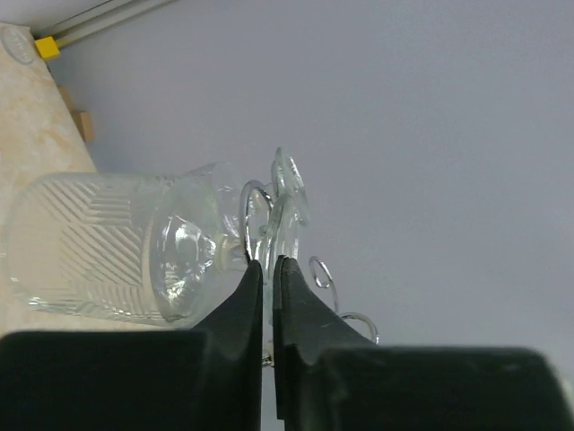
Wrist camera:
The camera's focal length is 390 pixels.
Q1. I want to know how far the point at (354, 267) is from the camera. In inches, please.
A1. 29.2 in

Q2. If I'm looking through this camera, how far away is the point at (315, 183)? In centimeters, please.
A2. 68.9 cm

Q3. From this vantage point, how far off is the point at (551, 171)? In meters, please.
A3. 0.650 m

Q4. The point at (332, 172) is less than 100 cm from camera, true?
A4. Yes

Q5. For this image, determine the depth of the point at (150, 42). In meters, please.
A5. 0.619 m

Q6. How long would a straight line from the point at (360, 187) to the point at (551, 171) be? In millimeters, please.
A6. 311 mm

